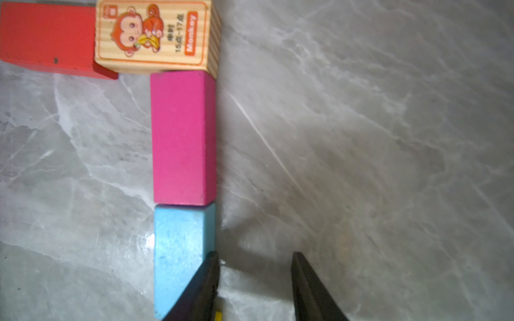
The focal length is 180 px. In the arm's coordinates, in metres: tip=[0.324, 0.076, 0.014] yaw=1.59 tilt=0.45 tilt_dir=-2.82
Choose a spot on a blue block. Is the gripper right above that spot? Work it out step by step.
Blue block: pixel (180, 244)
Where the gripper would land: (257, 256)
Gap right in the image ≈ -0.037 m
Gap up in the image ≈ 0.011 m
Image right, in the arm's axes = (cos(yaw), sin(yaw)) = (cos(1.59), sin(1.59)) = (-0.019, 1.000)
Image up, in the arm's axes = (-sin(yaw), cos(yaw)) = (-1.000, -0.019)
Move = gap right · image right + gap up · image up = -0.037 · (-0.019, 1.000) + 0.011 · (-1.000, -0.019) = (-0.010, -0.037) m
New position = tip + move = (0.324, 0.076) + (-0.010, -0.037) = (0.314, 0.039) m
Length of the move = √((-0.010)² + (-0.037)²) = 0.038 m
Lined up (within 0.02 m)? 0.038 ≥ 0.02, so no
